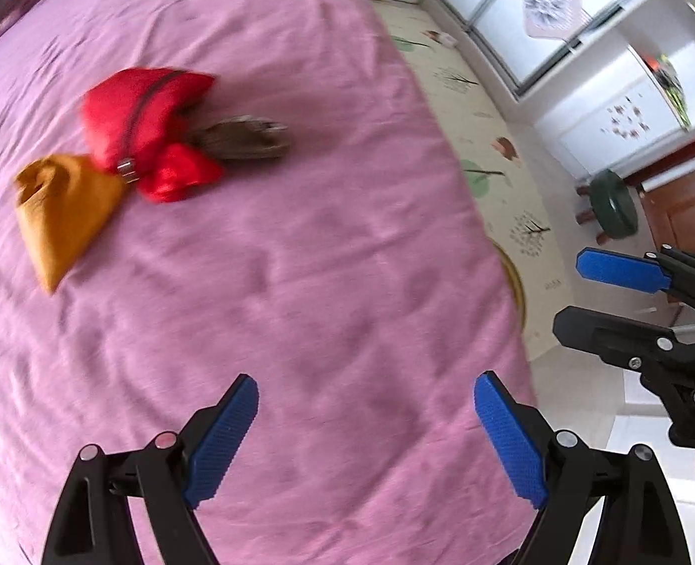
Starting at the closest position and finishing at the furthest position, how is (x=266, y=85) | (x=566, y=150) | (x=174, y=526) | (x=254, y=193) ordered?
(x=174, y=526), (x=254, y=193), (x=266, y=85), (x=566, y=150)

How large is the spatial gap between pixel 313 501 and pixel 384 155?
321 mm

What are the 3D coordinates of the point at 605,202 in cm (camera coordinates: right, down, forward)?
(111.6, -36.9, 95.6)

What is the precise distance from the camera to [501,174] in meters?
1.022

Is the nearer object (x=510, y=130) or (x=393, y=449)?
(x=393, y=449)

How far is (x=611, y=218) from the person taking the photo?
949mm

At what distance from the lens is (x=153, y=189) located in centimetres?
20.7

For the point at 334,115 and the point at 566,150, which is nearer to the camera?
the point at 334,115

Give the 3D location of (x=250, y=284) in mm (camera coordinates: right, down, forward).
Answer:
(-75, 1, 230)

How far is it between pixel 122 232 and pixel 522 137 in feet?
4.938

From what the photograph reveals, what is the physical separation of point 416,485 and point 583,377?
4.014 feet

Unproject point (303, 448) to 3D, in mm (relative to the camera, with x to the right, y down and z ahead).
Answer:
(-35, 125, 208)

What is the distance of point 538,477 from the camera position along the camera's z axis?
0.180 feet

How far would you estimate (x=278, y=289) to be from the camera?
23.4 centimetres

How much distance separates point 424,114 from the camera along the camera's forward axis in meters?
0.327

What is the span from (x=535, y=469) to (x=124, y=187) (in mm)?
320

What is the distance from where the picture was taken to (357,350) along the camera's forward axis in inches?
9.34

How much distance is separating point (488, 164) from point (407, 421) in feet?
3.533

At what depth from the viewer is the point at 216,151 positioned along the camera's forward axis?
21.3 cm

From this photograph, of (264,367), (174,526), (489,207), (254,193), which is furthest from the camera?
(489,207)

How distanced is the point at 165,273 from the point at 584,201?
1.710 meters

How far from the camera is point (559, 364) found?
94.2 cm

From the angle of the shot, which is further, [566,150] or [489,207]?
[566,150]
